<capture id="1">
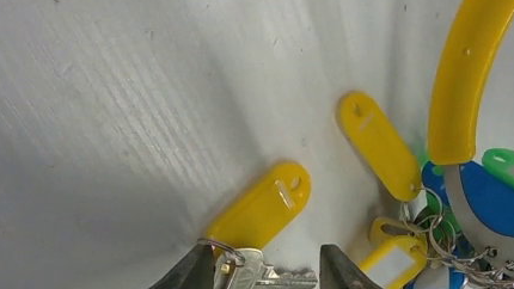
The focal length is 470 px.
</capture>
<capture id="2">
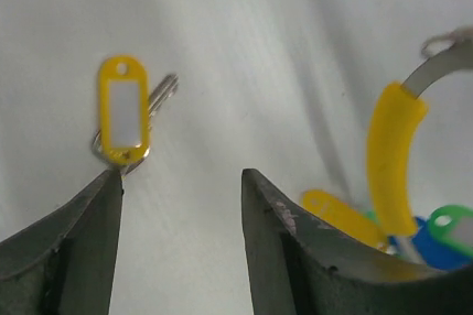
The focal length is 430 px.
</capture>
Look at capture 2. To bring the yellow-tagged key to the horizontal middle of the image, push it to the right.
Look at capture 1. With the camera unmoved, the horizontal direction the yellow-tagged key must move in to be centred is left.
